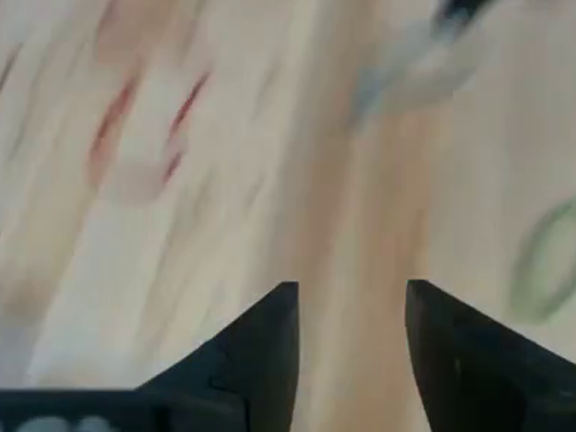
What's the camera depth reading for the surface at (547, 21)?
Around 0.32 m
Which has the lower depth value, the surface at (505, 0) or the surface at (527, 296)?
The surface at (527, 296)
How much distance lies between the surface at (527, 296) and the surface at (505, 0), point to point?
Around 0.21 m
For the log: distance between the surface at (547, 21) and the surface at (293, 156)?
Around 0.20 m
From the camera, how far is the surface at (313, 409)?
Around 0.21 m
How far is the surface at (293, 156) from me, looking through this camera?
Around 0.27 m
